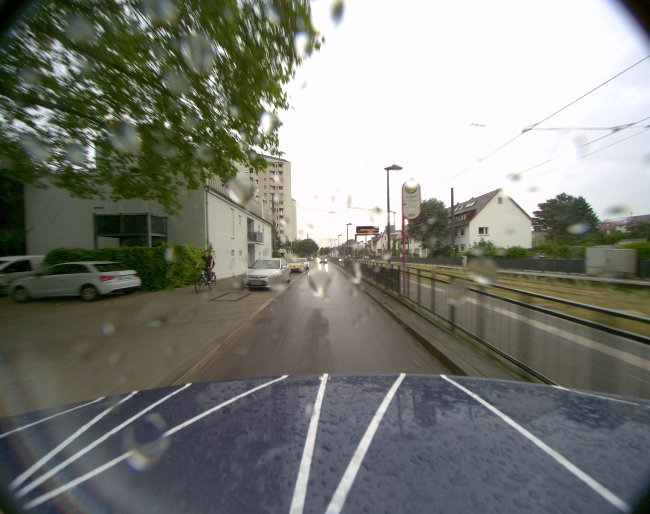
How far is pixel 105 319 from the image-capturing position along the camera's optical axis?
20.3 feet

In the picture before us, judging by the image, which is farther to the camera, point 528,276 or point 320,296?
point 528,276

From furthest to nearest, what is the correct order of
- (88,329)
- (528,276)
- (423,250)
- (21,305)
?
(423,250) → (528,276) → (21,305) → (88,329)

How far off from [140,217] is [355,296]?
38.6 ft

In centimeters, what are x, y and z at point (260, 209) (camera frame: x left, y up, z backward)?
(722, 541, -2494)

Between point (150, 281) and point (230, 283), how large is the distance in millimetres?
4044

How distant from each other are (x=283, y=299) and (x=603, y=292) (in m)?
12.4

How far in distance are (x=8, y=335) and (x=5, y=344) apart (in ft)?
2.90

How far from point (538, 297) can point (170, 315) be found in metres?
12.4

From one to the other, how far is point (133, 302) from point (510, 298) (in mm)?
13544

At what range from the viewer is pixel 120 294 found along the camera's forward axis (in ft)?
27.9

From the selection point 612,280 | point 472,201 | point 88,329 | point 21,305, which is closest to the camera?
point 88,329

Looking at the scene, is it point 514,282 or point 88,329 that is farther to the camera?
point 514,282

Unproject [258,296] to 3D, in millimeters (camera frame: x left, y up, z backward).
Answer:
(2851, -1542, -9650)

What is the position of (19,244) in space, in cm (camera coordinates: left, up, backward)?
(1755, 85, -1305)

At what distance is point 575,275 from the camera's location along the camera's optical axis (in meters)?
12.1

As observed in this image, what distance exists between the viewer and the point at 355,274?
52.2 ft

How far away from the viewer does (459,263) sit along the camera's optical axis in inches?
884

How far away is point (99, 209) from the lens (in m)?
13.3

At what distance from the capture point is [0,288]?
9.55 metres

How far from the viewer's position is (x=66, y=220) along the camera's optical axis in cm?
1334

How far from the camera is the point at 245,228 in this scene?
2006 cm

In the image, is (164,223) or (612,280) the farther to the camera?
(164,223)
